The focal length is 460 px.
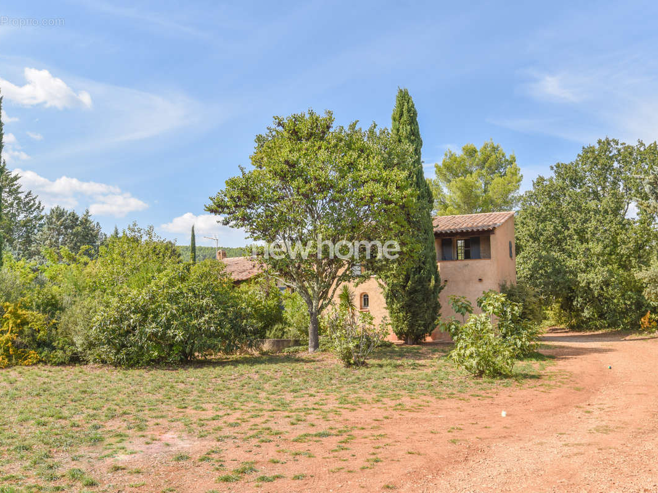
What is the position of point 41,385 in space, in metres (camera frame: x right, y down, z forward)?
(-7.12, 3.44, 11.43)

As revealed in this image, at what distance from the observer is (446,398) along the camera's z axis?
10.0 m

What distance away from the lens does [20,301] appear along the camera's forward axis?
15.5 meters

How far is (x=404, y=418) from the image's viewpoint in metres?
8.27

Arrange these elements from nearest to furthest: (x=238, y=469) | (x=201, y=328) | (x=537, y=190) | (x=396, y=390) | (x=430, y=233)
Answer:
(x=238, y=469) → (x=396, y=390) → (x=201, y=328) → (x=430, y=233) → (x=537, y=190)

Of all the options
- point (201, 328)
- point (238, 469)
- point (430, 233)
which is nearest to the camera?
point (238, 469)

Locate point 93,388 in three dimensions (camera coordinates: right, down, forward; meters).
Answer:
(-5.66, 3.41, 11.09)

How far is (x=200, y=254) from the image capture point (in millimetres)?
68324

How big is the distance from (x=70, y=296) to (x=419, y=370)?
40.4ft

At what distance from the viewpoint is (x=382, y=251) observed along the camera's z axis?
57.0 feet

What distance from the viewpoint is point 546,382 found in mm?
11611

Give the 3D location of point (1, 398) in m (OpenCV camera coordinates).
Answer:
(-7.05, 3.27, 9.93)

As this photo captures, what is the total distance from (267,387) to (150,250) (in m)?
11.3

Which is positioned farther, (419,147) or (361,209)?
(419,147)

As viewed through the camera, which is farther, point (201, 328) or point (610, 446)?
point (201, 328)

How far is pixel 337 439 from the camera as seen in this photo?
22.7 feet

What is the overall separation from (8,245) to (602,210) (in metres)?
54.4

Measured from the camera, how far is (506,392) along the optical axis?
10533mm

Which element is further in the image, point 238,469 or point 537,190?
point 537,190

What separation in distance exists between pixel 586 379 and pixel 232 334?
10626mm

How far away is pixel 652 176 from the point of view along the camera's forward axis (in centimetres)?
1767

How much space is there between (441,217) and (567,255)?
29.6ft

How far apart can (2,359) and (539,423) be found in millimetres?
15400
